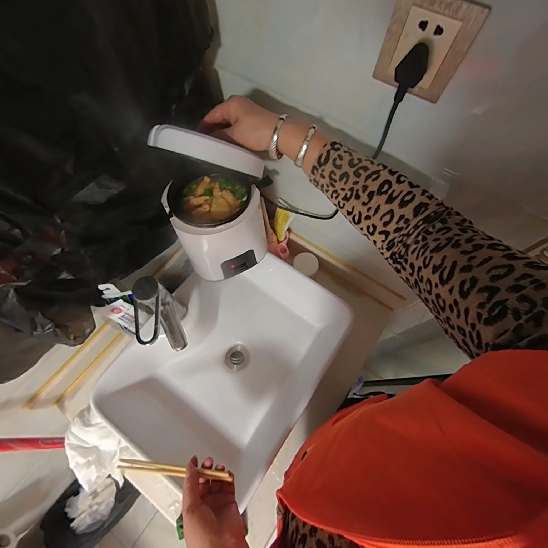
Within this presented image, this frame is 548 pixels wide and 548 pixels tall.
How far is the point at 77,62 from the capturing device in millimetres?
284

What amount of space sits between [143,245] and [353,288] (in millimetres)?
507

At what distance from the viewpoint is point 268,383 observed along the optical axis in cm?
60.2

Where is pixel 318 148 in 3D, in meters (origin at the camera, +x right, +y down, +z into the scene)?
(0.057, -0.164, 0.350)

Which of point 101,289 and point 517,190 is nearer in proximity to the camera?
point 517,190

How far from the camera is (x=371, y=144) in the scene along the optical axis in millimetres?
397

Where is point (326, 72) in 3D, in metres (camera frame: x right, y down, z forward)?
(0.069, -0.266, 0.355)

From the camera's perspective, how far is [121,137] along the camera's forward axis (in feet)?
1.23

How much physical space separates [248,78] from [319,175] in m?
0.21

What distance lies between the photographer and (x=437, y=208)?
12.47 inches

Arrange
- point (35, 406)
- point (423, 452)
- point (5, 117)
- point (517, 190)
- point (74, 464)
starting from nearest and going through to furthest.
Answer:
point (423, 452)
point (5, 117)
point (517, 190)
point (74, 464)
point (35, 406)

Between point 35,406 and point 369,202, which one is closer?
point 369,202

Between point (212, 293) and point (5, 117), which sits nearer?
point (5, 117)

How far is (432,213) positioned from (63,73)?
0.43m

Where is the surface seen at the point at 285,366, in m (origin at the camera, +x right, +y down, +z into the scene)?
(0.027, 0.208, 0.606)

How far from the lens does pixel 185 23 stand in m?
0.34

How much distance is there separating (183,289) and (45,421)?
0.56 meters

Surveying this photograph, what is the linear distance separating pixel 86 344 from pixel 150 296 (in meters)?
0.28

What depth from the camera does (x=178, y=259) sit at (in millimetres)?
690

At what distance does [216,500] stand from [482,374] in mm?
389

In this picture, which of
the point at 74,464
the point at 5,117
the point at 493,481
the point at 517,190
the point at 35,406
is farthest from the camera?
the point at 35,406

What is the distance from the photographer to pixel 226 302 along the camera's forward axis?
67.2cm

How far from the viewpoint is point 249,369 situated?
24.29 inches
